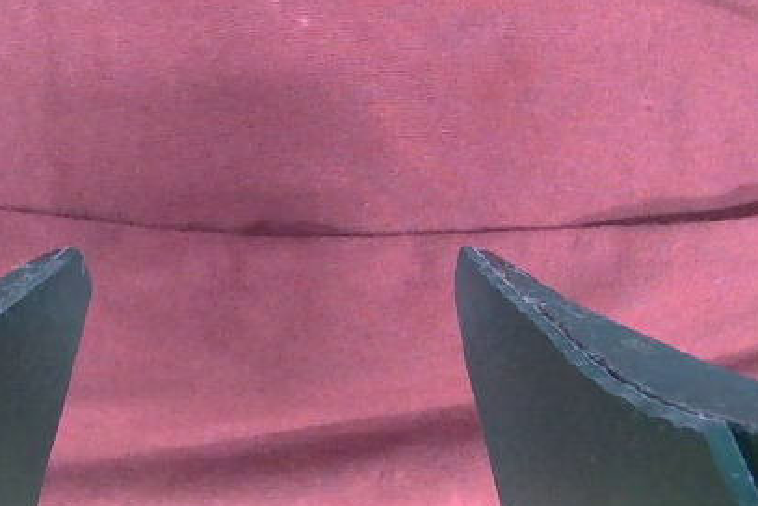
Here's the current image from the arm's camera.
depth from camera for the maroon cloth located at (x=294, y=6)
Use cm. Return JSON.
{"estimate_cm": 18.3}

